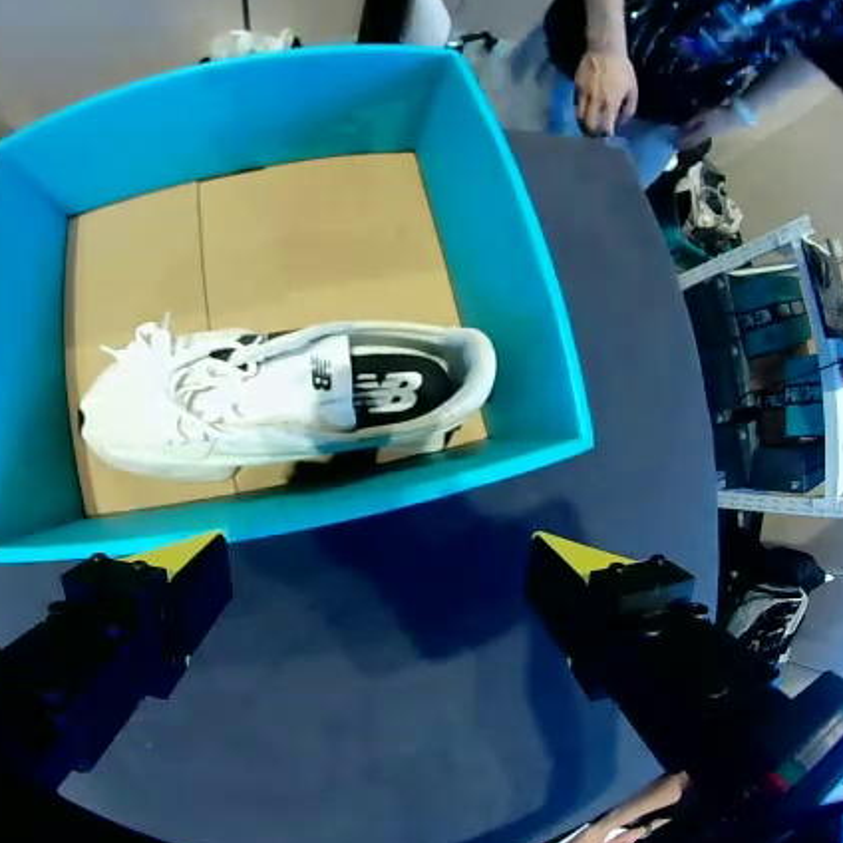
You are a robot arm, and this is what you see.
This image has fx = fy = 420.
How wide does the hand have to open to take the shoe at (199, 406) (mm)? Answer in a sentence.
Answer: The true width of the shoe at (199, 406) is 78 mm.
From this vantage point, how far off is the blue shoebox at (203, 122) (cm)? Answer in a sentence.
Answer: The blue shoebox at (203, 122) sits 26.0 cm from the camera.
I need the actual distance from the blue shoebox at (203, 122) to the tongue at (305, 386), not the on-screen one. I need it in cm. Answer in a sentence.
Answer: The Euclidean distance from the blue shoebox at (203, 122) to the tongue at (305, 386) measures 23.2 cm.
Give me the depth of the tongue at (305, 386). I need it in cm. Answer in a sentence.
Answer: Along the camera's viewing axis, the tongue at (305, 386) is 22.7 cm out.
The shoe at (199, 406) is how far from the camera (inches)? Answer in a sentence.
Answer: The camera sees the shoe at (199, 406) at a depth of 9.2 in.
